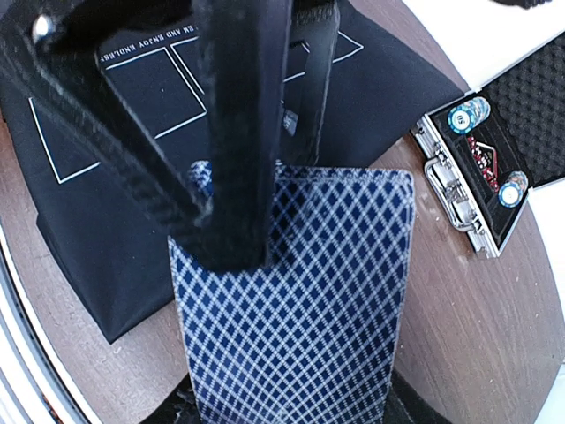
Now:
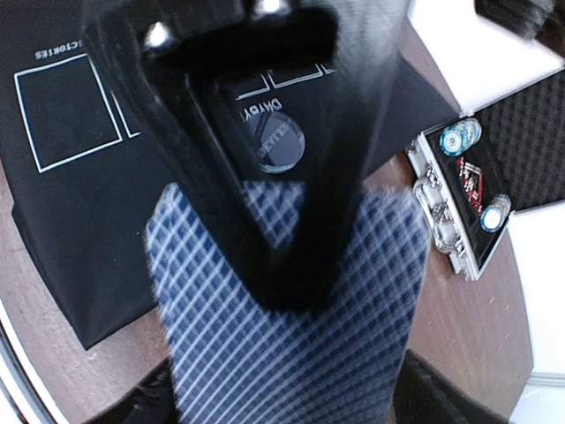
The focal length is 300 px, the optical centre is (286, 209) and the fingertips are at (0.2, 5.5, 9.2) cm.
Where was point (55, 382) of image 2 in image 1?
[83, 376]
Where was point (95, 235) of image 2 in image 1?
[115, 236]
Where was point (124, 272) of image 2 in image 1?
[143, 268]
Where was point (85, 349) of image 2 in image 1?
[109, 343]
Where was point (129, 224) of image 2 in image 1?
[145, 224]
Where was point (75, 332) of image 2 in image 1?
[100, 328]
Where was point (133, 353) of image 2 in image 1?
[156, 345]
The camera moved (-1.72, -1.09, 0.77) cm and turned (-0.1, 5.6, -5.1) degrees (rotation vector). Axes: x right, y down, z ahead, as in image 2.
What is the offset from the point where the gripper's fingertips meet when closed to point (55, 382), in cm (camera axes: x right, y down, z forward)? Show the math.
Match in image 1: (83, 376)
Lens distortion: too large to triangulate
Depth by eye ≈ 15.0 cm
Right of the camera ≈ -17.2 cm
Down from the camera ≈ 12.8 cm
From the fingertips = (right, down, depth) − fingertips = (-17.2, 12.8, 15.0) − (0.2, 5.5, 9.2) = (-17.4, 7.3, 5.8) cm
Between the fingers? no
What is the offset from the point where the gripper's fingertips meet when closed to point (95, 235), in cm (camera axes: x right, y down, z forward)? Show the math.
Match in image 1: (115, 236)
Lens distortion: too large to triangulate
Depth by eye ≈ 18.1 cm
Right of the camera ≈ -13.4 cm
Down from the camera ≈ 1.8 cm
From the fingertips = (right, down, depth) − fingertips = (-13.4, 1.8, 18.1) − (0.2, 5.5, 9.2) = (-13.6, -3.7, 8.9) cm
Between the fingers? no
